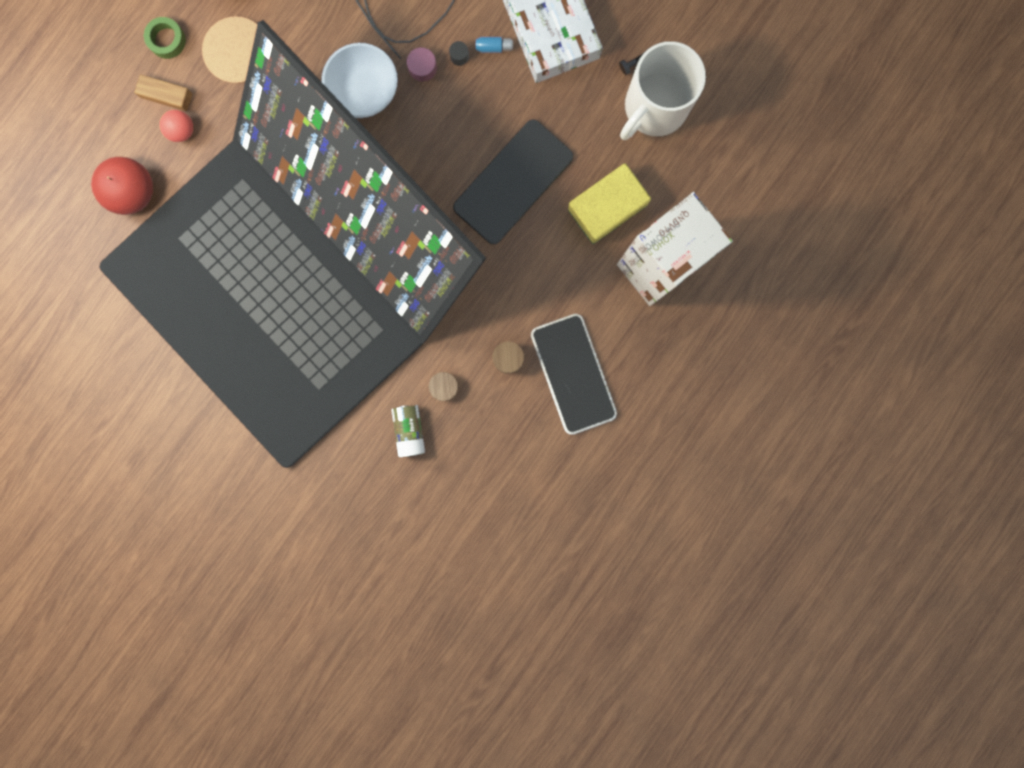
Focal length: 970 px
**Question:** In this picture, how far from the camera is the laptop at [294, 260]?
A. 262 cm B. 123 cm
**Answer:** B

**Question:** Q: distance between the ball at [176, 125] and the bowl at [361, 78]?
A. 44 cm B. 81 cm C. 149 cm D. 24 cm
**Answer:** D

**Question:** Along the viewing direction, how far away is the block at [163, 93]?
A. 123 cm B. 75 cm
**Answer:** A

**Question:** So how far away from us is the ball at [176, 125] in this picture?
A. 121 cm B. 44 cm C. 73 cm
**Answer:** A

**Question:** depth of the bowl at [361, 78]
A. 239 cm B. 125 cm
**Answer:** B

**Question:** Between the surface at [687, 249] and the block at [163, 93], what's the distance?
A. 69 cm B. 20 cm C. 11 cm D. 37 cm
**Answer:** A

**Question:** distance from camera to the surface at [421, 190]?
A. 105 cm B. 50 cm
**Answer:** A

